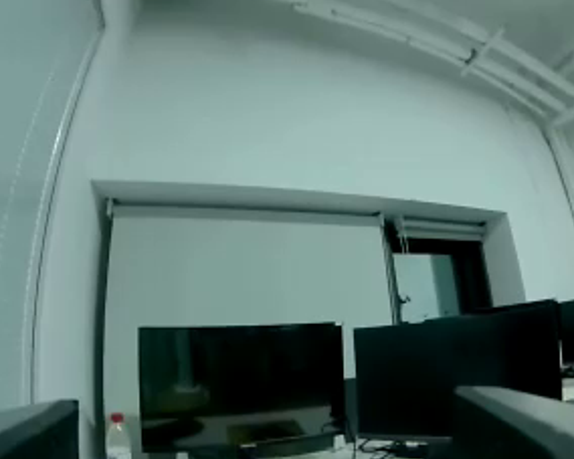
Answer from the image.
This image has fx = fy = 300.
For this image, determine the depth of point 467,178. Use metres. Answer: 1.630
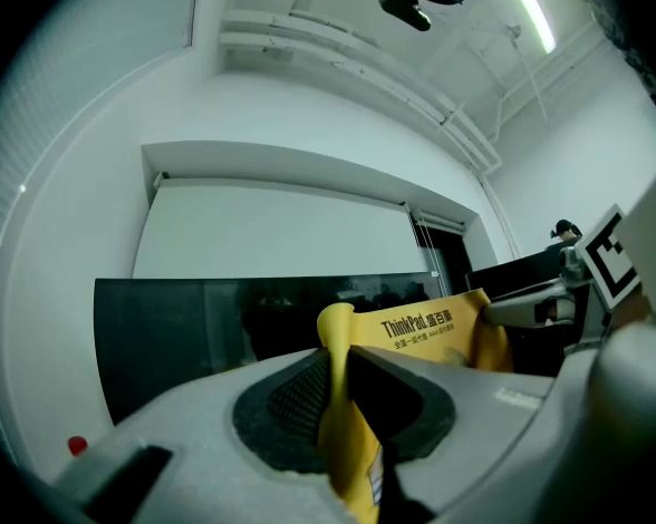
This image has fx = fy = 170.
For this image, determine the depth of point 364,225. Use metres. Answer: 0.767
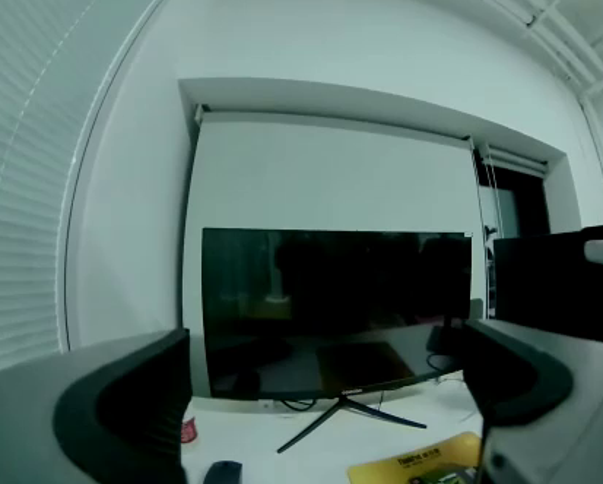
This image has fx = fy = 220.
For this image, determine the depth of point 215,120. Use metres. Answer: 0.773
